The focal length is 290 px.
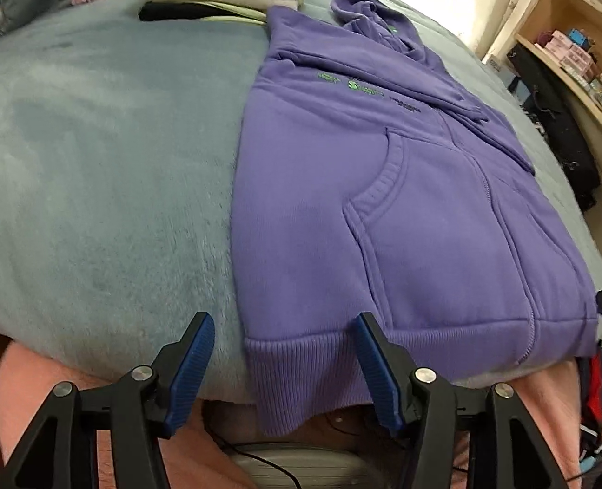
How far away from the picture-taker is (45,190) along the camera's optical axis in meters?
0.138

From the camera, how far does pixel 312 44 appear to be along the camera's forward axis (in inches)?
12.83

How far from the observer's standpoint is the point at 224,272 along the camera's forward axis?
0.144 m

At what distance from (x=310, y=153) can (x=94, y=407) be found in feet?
0.656

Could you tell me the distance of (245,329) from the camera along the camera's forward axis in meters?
0.128

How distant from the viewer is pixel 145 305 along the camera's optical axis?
0.415ft

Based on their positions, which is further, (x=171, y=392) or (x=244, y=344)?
(x=244, y=344)

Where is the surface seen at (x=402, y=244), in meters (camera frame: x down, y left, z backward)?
(0.000, -0.066, -0.180)

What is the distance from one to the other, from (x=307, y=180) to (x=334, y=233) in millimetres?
45

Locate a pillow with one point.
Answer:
(2, 11)

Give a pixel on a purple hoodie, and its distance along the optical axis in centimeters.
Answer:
(421,210), 20.7 centimeters

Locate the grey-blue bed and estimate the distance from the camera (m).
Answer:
[72, 164], 0.155 m

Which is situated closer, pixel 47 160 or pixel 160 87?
pixel 47 160

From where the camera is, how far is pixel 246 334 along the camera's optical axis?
0.126 m

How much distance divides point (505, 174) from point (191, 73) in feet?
1.393

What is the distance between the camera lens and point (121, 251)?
136 millimetres

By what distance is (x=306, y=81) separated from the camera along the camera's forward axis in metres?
0.274

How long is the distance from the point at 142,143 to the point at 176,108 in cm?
5.0

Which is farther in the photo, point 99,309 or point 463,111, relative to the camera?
point 463,111

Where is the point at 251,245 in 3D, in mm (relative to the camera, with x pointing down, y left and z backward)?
(0, 26, -147)
